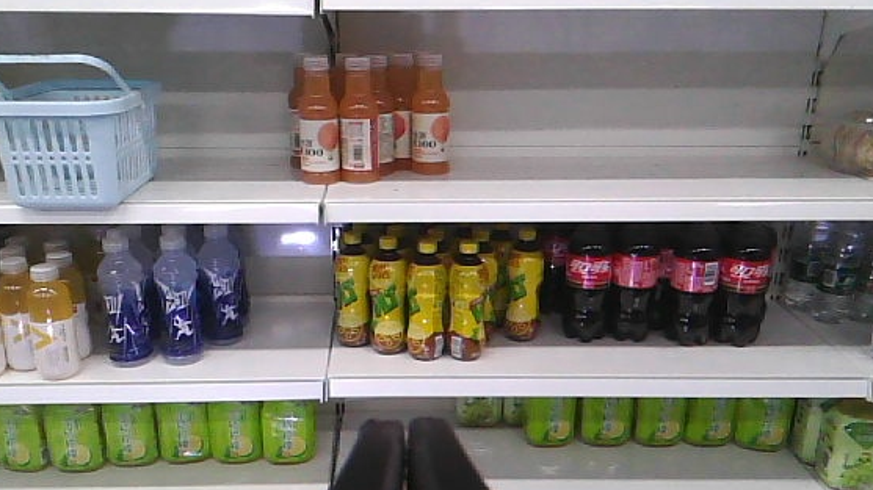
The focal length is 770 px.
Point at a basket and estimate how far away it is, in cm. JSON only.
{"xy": [76, 138], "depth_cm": 106.0}
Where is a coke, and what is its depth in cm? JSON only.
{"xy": [751, 243], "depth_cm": 131.8}
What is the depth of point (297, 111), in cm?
131.5
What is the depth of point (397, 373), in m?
1.275
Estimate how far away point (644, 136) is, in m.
1.463
